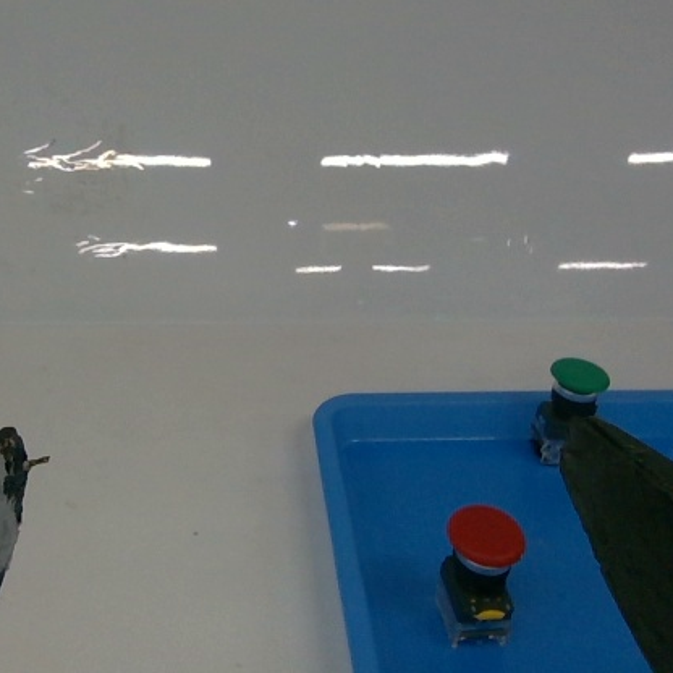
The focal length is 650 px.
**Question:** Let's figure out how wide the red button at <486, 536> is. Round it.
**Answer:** 4 cm

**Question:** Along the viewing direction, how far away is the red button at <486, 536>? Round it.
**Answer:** 33 cm

